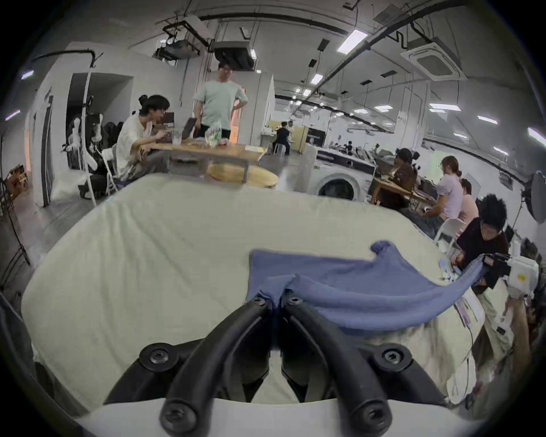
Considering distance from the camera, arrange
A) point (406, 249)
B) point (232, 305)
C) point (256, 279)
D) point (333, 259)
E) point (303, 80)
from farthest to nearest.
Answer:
point (303, 80) > point (406, 249) > point (333, 259) > point (256, 279) > point (232, 305)

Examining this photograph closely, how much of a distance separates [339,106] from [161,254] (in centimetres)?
895.5

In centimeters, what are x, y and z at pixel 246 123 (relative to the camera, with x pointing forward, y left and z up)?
(519.6, 98.2, 345.8)

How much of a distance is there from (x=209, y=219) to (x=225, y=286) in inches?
11.70

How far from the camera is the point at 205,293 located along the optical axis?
314mm

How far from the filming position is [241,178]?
4.960 ft

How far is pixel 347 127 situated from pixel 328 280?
27.572 feet

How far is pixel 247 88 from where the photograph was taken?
176.71 inches

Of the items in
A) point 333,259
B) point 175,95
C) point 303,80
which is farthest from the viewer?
point 303,80

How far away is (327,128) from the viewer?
6.571 metres

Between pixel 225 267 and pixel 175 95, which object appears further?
pixel 175 95

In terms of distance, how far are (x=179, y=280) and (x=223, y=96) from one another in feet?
6.686

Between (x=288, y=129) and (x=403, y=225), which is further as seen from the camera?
(x=288, y=129)

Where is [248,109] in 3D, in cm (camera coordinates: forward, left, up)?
(492.6, 86.7, 392.1)

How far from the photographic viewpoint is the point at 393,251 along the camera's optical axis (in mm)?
536

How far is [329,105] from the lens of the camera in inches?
247.54

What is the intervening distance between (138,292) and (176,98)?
20.459 feet

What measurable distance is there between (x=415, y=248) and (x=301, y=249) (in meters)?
0.693

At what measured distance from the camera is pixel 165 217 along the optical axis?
1.680 ft

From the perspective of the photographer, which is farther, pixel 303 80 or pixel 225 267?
pixel 303 80

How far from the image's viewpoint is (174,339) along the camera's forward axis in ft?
0.679

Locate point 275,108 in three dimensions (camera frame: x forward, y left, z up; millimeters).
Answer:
(6257, -115, 5025)

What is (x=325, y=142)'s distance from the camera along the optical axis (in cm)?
673.6
